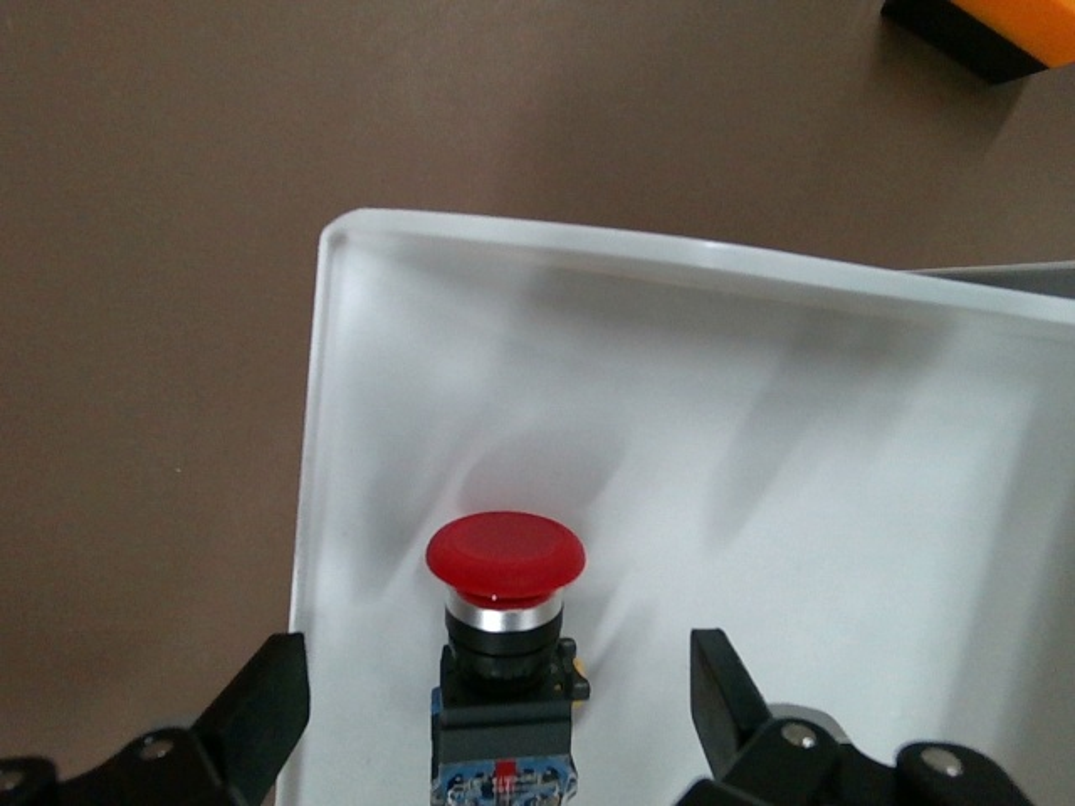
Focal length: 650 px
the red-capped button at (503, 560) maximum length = 4.0 centimeters
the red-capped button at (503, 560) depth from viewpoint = 16.2 centimeters
